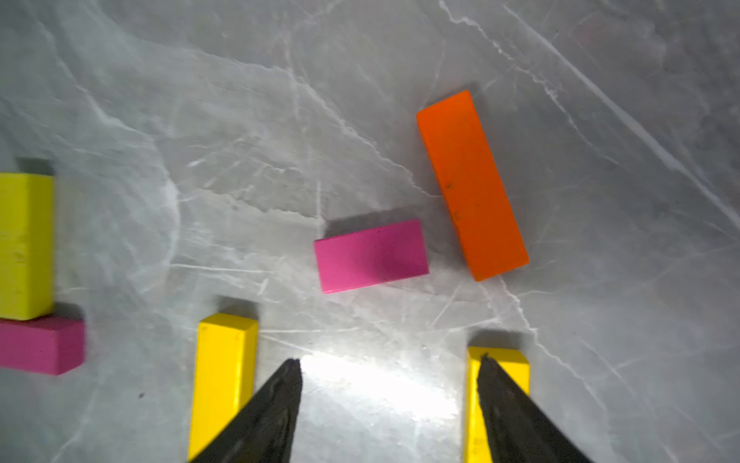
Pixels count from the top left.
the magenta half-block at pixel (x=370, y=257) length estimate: 5.9 centimetres
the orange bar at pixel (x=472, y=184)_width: 3.0 centimetres
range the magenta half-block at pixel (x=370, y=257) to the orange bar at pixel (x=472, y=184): 6.4 centimetres
